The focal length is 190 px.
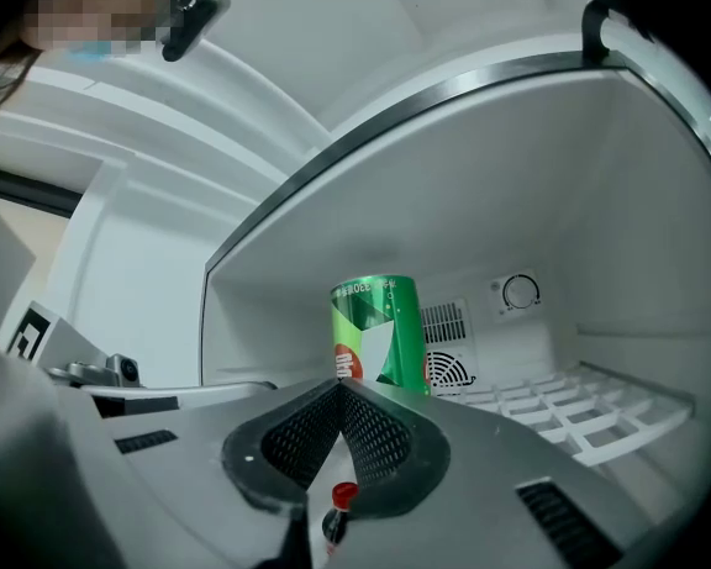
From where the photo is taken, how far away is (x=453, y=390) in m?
0.198

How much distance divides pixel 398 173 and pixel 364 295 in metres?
0.074

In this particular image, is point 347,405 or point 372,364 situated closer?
point 347,405

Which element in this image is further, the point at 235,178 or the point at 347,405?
the point at 235,178

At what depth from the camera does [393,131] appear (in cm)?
7.1

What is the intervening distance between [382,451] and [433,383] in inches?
7.10

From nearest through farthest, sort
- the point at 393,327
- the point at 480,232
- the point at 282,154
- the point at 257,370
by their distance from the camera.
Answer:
1. the point at 393,327
2. the point at 480,232
3. the point at 257,370
4. the point at 282,154

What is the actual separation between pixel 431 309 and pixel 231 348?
0.843ft

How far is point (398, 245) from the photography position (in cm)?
15.8

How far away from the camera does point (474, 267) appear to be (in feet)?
0.698

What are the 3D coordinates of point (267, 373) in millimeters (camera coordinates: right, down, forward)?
(-112, 114, 210)

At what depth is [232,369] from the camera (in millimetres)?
177

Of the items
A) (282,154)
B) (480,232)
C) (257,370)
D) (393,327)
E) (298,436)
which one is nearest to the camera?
(298,436)

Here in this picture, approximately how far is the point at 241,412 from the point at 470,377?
241 mm

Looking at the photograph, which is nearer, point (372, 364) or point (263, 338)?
point (372, 364)

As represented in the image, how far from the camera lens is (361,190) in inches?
3.83

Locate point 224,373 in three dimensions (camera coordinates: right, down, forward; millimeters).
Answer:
(-145, 100, 167)

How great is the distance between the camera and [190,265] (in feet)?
1.946

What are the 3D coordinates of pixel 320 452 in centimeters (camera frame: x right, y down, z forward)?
(-1.7, 9.0, 7.8)

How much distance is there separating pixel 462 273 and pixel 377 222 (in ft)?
0.529

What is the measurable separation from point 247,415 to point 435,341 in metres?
0.230

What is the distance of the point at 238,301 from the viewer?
20.3 centimetres

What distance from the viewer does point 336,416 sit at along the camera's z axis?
94mm
